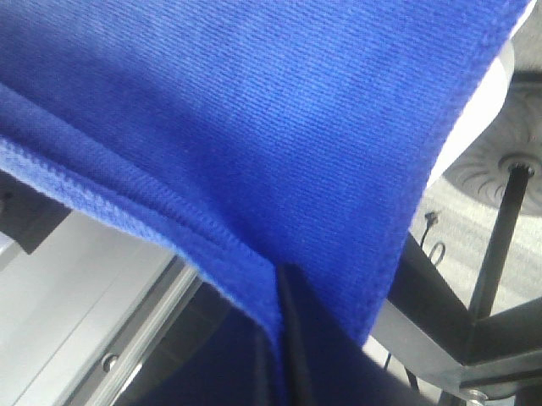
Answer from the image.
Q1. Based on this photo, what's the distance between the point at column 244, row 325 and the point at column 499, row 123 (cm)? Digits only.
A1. 110.1

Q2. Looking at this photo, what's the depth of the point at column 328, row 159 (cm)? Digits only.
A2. 11.8

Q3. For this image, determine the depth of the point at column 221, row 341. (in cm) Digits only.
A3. 8.0

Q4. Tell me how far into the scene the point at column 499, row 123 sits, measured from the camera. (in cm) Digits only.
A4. 102.1

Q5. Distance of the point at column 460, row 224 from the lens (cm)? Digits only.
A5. 140.0

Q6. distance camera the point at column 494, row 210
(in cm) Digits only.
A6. 128.9

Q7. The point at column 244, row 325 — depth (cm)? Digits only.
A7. 8.5

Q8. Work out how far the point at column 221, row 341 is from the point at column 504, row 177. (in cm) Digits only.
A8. 121.4

